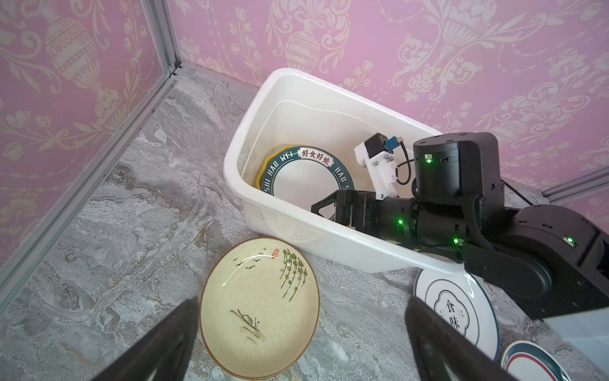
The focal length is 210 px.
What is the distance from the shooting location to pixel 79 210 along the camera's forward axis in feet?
1.136

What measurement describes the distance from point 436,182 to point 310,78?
241 mm

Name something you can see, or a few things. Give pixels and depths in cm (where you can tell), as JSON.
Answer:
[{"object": "bin", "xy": [297, 231]}, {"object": "counter", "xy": [132, 214], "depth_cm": 35.9}, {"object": "cream plate", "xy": [260, 306], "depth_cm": 34.0}]

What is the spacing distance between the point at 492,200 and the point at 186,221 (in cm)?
42.1

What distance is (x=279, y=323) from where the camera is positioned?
335 millimetres

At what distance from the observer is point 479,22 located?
39.2cm

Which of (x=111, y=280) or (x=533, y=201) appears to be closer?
(x=111, y=280)

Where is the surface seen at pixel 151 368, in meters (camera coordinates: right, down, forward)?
(-0.047, 0.053, 0.067)

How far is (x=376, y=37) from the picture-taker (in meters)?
0.444

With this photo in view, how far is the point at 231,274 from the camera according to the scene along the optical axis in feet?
1.130

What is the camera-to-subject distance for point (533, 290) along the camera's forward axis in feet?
0.522

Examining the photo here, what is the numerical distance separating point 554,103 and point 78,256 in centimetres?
95.0

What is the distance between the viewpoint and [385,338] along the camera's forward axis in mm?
371

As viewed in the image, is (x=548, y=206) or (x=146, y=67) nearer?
(x=548, y=206)

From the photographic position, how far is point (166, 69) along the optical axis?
0.555m

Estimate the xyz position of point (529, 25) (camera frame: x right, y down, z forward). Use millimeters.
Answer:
(407, -270, 381)

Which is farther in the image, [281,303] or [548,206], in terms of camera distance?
[281,303]

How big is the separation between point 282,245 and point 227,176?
181mm
